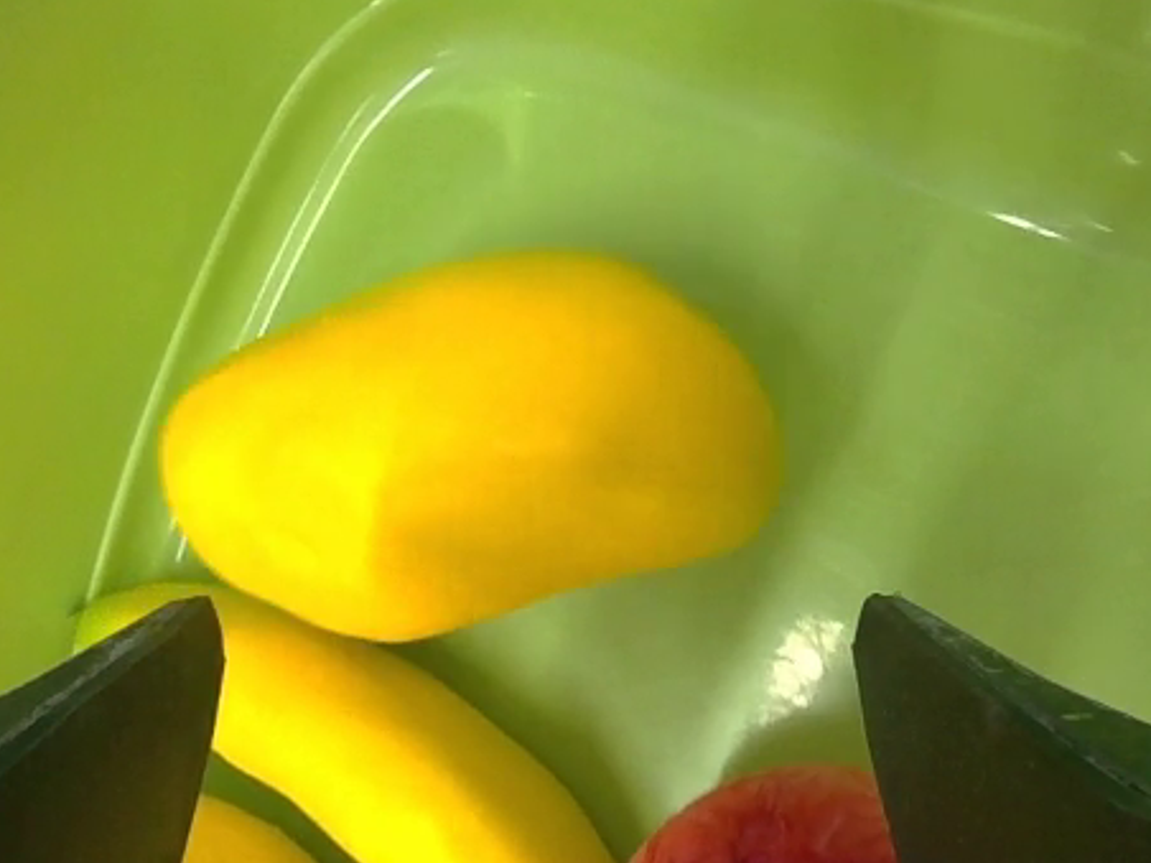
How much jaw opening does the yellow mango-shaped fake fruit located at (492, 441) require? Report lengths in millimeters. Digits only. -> 57
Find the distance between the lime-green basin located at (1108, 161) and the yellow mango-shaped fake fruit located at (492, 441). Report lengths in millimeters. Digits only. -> 103
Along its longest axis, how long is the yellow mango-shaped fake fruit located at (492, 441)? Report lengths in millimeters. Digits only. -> 102
